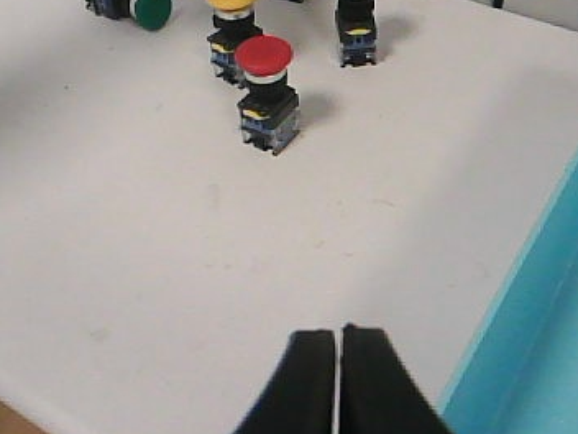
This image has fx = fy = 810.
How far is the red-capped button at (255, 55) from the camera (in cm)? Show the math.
Actual size ≈ 3.7 cm
Endpoints: (235, 55), (291, 55)
Size in pixels = 291 - 235 = 56 px
Distance = focal length × actual size / size in pixels = 810 × 3.7 / 56 = 53.5 cm
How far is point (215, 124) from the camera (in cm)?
60.5
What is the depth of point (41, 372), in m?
0.458
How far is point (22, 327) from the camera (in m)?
0.480
